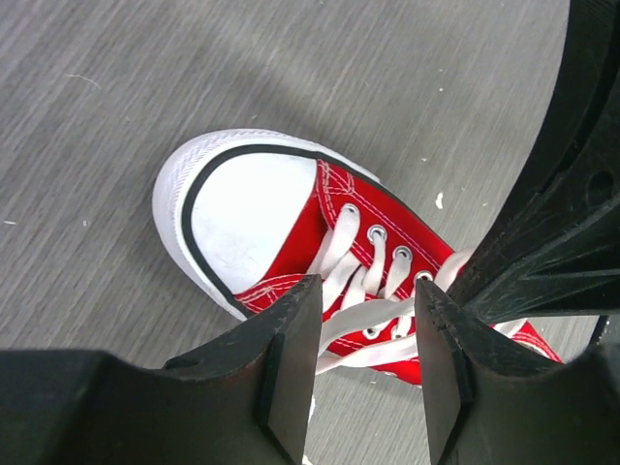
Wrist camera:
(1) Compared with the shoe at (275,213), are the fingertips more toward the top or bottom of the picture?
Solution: bottom
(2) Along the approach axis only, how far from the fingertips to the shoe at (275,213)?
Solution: approx. 3.3 centimetres
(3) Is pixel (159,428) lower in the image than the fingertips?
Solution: yes
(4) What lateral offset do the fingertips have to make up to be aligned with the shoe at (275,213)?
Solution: 3.6 centimetres left
